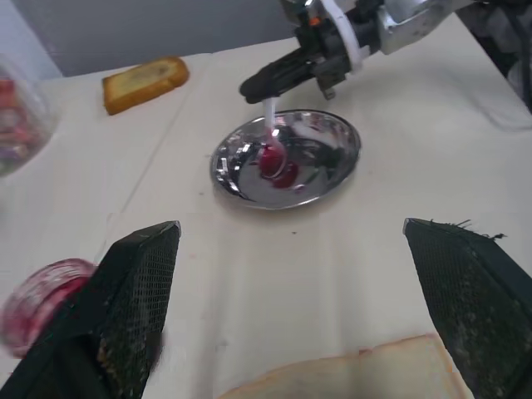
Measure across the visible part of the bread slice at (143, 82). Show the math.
True size ≈ 14.0 cm
Endpoints: (104, 98), (185, 66)
Apparent size = √((185 - 104)² + (98 - 66)²) = 87 px
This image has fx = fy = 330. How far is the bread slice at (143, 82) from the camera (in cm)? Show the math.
Distance from the camera = focal length × true size / apparent size = 330 × 14.0 / 87 = 53.1 cm
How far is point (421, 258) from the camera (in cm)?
9.1
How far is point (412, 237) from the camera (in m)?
0.098
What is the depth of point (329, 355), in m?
0.197
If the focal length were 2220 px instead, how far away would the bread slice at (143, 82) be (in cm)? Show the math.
Distance from the camera = focal length × true size / apparent size = 2220 × 14.0 / 87 = 357.2 cm
